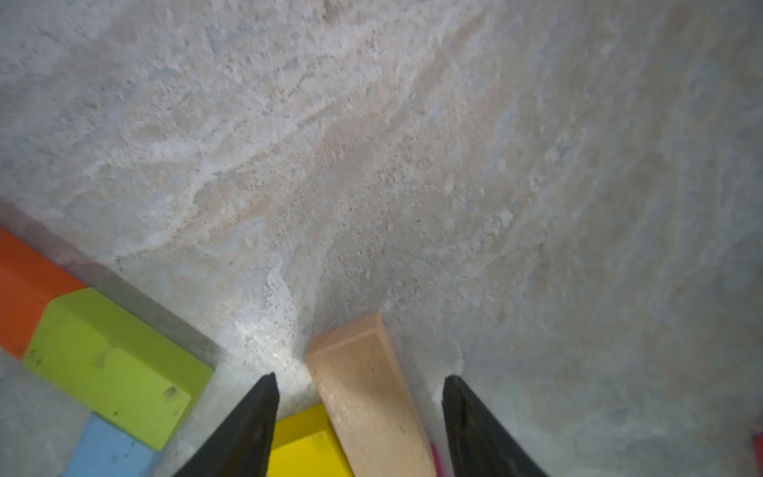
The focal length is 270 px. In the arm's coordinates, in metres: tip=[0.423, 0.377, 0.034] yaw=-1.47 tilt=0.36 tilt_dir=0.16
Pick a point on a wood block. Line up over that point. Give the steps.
Wood block: at (366, 392)
Where the gripper would land: (366, 385)
Error right in the picture ≈ 0.000 m
Error up in the picture ≈ -0.003 m
Picture right, in the arm's axes = (cos(yaw), sin(yaw)) = (cos(-1.47), sin(-1.47)) = (0.101, -0.995)
Picture up, in the arm's axes = (-sin(yaw), cos(yaw)) = (0.995, 0.101)
Move = error right · picture right + error up · picture up = 0.000 · (0.101, -0.995) + (-0.003) · (0.995, 0.101) = (-0.003, 0.000) m
New position = tip + move = (0.423, 0.377) + (-0.003, 0.000) = (0.420, 0.377) m
Distance to move = √((-0.003)² + 0.000²) = 0.003 m
Lined up before moving (within 0.02 m)? 0.003 < 0.02, so yes
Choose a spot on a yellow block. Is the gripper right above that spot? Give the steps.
Yellow block: at (306, 446)
Where the gripper would land: (366, 385)
Error right in the picture ≈ -0.024 m
Error up in the picture ≈ -0.026 m
Picture right, in the arm's axes = (cos(yaw), sin(yaw)) = (cos(-1.47), sin(-1.47)) = (0.101, -0.995)
Picture up, in the arm's axes = (-sin(yaw), cos(yaw)) = (0.995, 0.101)
Move = error right · picture right + error up · picture up = -0.024 · (0.101, -0.995) + (-0.026) · (0.995, 0.101) = (-0.028, 0.021) m
New position = tip + move = (0.423, 0.377) + (-0.028, 0.021) = (0.395, 0.398) m
Distance to move = √((-0.028)² + 0.021²) = 0.035 m
Lined up (within 0.02 m)? 0.035 ≥ 0.02, so no
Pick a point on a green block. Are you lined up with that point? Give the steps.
Green block: at (111, 363)
Where the gripper would land: (366, 385)
Error right in the picture ≈ -0.098 m
Error up in the picture ≈ 0.005 m
Picture right, in the arm's axes = (cos(yaw), sin(yaw)) = (cos(-1.47), sin(-1.47)) = (0.101, -0.995)
Picture up, in the arm's axes = (-sin(yaw), cos(yaw)) = (0.995, 0.101)
Move = error right · picture right + error up · picture up = -0.098 · (0.101, -0.995) + 0.005 · (0.995, 0.101) = (-0.005, 0.098) m
New position = tip + move = (0.423, 0.377) + (-0.005, 0.098) = (0.418, 0.475) m
Distance to move = √((-0.005)² + 0.098²) = 0.098 m
Lined up (within 0.02 m)? 0.098 ≥ 0.02, so no
